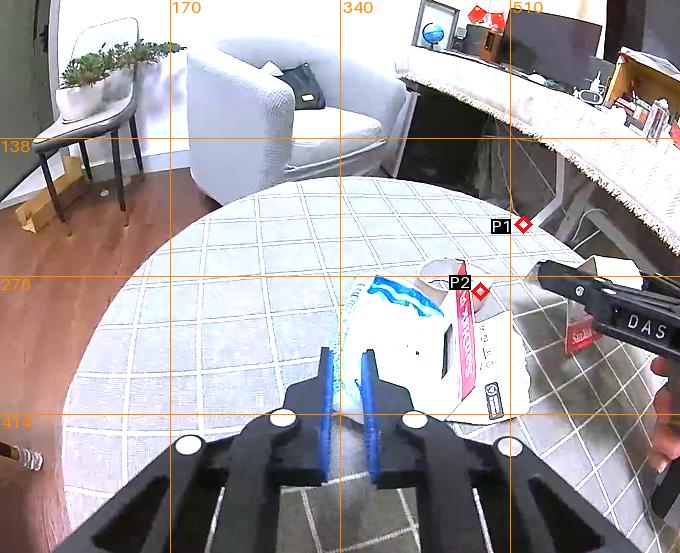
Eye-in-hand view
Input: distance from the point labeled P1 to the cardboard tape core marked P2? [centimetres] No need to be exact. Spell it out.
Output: nineteen centimetres
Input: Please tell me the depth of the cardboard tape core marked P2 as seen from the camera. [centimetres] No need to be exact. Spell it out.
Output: nineteen centimetres
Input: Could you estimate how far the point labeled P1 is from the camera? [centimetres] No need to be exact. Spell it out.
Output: thirty-two centimetres
